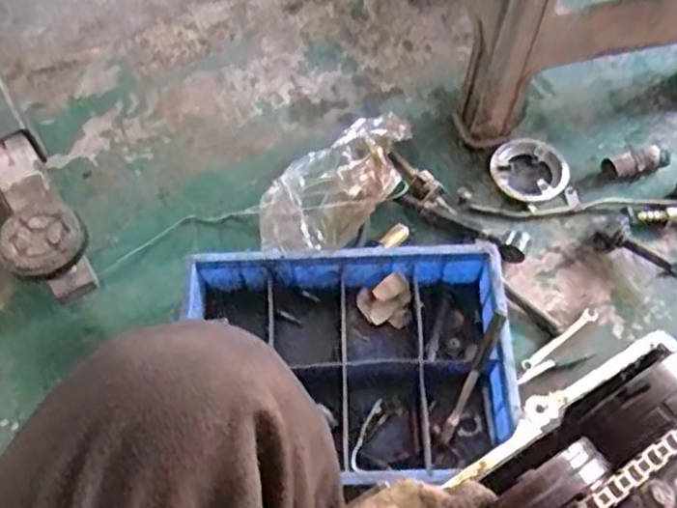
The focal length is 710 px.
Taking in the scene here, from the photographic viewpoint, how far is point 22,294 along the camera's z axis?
110.1cm

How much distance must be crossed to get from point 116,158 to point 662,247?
0.902 metres

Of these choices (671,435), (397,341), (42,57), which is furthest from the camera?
(42,57)

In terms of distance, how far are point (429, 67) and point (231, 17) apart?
1.341 ft

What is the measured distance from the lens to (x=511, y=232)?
1.095 meters

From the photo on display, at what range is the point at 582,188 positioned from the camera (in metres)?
1.176

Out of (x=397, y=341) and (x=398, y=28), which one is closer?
(x=397, y=341)

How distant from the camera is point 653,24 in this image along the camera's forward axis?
108.6cm

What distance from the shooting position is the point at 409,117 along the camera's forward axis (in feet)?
4.095

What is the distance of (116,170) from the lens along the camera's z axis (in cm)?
120.8

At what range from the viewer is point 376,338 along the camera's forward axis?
1.048 meters

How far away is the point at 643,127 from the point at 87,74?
99.4cm

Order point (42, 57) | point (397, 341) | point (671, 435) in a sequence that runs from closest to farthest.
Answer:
1. point (671, 435)
2. point (397, 341)
3. point (42, 57)

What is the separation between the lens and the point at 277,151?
1230mm

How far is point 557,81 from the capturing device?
1.278 m

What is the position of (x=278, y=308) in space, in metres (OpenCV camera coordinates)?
(-0.088, 0.081, 1.050)

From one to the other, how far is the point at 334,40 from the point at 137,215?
1.632ft

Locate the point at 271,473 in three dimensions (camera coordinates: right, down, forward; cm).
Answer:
(-3.0, 9.8, 31.6)

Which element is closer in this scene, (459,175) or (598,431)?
(598,431)

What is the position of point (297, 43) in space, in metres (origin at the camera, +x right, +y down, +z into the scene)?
(-0.077, -0.397, 1.343)

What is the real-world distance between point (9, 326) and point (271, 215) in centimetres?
43.2

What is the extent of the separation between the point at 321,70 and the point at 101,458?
1087 mm

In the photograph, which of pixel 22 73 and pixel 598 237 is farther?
pixel 22 73
